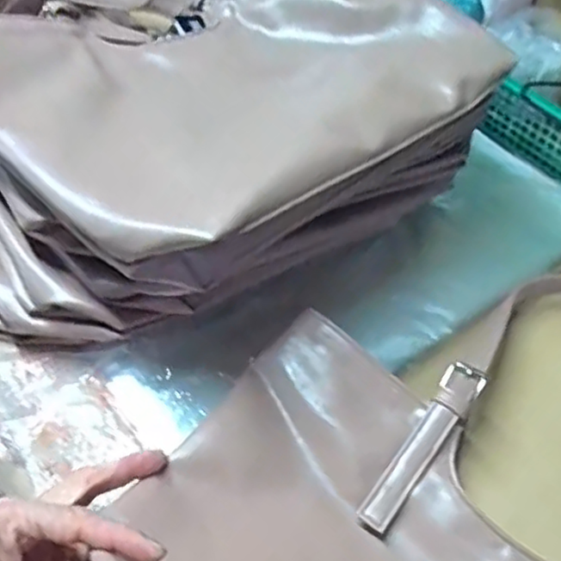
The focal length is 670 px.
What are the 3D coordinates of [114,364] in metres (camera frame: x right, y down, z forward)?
(-0.120, 0.060, 0.470)

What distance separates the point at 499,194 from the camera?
2.168 feet

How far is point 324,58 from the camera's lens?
1.883ft

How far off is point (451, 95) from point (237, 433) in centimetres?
27.3

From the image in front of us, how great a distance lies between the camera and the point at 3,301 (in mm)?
469

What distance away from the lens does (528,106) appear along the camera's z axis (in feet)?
2.204

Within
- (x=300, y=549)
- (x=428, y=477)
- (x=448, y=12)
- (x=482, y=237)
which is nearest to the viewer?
(x=300, y=549)

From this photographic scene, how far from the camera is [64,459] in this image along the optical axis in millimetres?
421

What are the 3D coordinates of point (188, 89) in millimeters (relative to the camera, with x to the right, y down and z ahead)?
(-70, -142, 507)

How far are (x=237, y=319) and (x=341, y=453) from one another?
0.138 m

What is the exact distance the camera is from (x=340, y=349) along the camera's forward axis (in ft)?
1.535

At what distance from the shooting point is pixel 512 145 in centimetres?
69.7

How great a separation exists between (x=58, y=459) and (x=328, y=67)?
373mm

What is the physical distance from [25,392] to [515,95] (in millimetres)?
529

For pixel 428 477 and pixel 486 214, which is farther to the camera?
pixel 486 214

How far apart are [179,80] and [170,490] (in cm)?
30.2

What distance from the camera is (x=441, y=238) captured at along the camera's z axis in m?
0.620

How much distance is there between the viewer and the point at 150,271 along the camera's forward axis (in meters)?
0.402

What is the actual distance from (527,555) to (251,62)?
0.415 m

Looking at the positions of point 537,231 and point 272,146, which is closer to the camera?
point 272,146

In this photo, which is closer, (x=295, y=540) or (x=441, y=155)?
(x=295, y=540)

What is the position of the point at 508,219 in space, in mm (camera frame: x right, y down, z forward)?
(213, -56, 641)

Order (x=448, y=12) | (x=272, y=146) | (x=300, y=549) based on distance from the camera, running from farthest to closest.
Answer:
(x=448, y=12)
(x=272, y=146)
(x=300, y=549)
